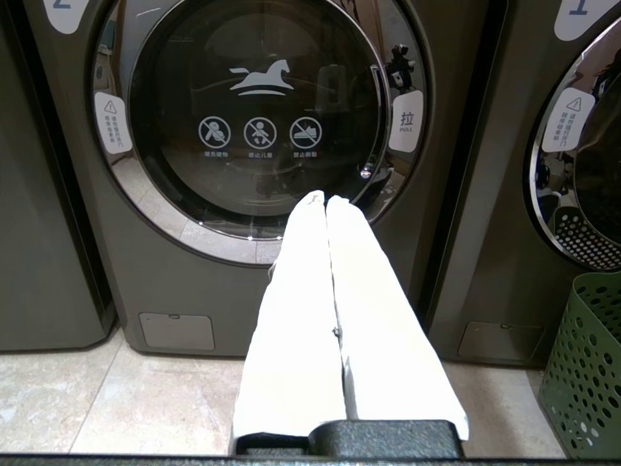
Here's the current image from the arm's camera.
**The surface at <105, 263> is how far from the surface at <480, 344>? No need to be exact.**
Approximately 81 cm

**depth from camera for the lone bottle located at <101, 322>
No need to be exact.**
I'd need a view that shows the lone bottle, and this one doesn't.

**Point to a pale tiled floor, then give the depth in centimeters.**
<33, 401>, 86 cm

